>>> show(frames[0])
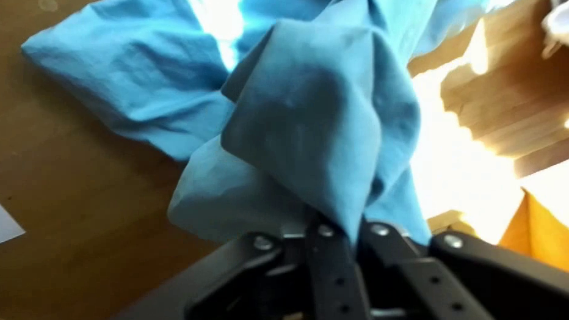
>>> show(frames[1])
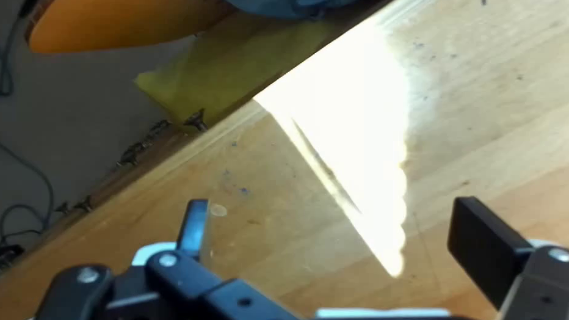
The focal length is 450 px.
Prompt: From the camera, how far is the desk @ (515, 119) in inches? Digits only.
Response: 15.0

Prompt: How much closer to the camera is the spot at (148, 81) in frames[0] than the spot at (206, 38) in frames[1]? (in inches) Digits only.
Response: 12.8

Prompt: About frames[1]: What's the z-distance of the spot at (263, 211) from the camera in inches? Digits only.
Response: 17.3

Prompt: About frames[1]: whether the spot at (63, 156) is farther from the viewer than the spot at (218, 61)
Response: Yes

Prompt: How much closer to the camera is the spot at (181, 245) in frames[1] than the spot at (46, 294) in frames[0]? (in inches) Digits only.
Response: 18.3

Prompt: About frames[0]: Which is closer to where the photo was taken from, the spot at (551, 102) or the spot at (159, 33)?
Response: spot at (159, 33)

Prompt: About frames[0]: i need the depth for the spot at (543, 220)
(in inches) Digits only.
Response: 16.9

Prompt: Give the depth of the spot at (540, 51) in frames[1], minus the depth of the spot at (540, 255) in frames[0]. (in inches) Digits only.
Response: -3.6

